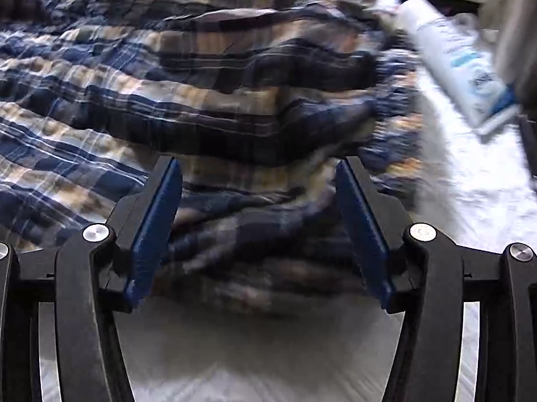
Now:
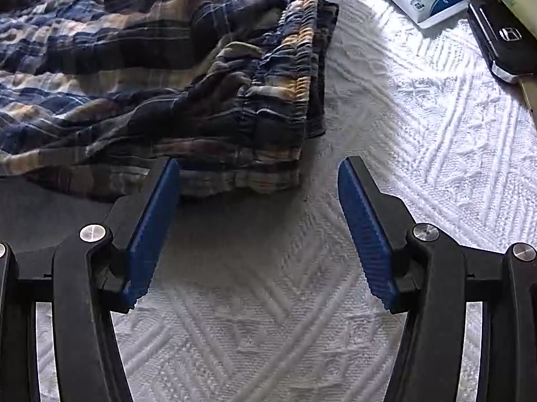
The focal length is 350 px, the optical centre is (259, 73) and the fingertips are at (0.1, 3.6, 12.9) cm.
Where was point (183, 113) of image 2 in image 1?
[297, 238]
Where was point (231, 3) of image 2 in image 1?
[329, 108]
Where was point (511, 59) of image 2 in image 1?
out of view
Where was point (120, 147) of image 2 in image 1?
[225, 265]
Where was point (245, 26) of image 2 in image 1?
[344, 139]
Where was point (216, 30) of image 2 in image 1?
[314, 139]
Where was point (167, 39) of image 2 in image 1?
[258, 136]
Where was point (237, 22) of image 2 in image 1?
[339, 136]
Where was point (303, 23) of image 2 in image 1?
[409, 151]
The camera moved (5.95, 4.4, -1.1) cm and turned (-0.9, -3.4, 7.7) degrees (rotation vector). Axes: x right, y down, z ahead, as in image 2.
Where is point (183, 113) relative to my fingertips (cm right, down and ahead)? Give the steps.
Same point in image 1: (297, 238)
Lens distortion: significant, but it mostly cancels in the depth
Without the rotation = (297, 238) rotated by (0.9, 3.4, -7.7) degrees = (339, 225)
Disparity in x = 339 - 183 = 156 px
Pixels from centre = 339 - 259 = 80 px
Depth = (focal length * move right - pixels from centre * move ahead) / disparity = (350 * 5.95 - 80 * (-1.1)) / 156 = (2082.5 - (-88)) / 156 = 2170.5 / 156 = 13.9 cm
Right of the camera = (x - centre x) * depth / focal length = (183 - 259) * 13.9 / 350 = -3.0 cm
Down from the camera = (y - centre y) * depth / focal length = (113 - 73) * 13.9 / 350 = 1.6 cm
From the fingertips = (right, down, depth) - fingertips = (-3.0, 1.6, 13.9) - (0.1, 3.6, 12.9) = (-3.1, -2.0, 1.0) cm
Between the fingers? maybe
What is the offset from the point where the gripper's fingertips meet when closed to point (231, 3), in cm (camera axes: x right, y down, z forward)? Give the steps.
Same point in image 1: (329, 108)
Lens distortion: small
Without the rotation = (329, 108) rotated by (0.9, 3.4, -7.7) degrees = (354, 92)
Disparity in x = 354 - 231 = 123 px
Pixels from centre = 354 - 259 = 95 px
Depth = (focal length * move right - pixels from centre * move ahead) / disparity = (350 * 5.95 - 95 * (-1.1)) / 123 = (2082.5 - (-104.5)) / 123 = 2187 / 123 = 17.8 cm
Right of the camera = (x - centre x) * depth / focal length = (231 - 259) * 17.8 / 350 = -1.4 cm
Down from the camera = (y - centre y) * depth / focal length = (3 - 73) * 17.8 / 350 = -3.6 cm
From the fingertips = (right, down, depth) - fingertips = (-1.4, -3.6, 17.8) - (0.1, 3.6, 12.9) = (-1.5, -7.2, 4.9) cm
Between the fingers? no
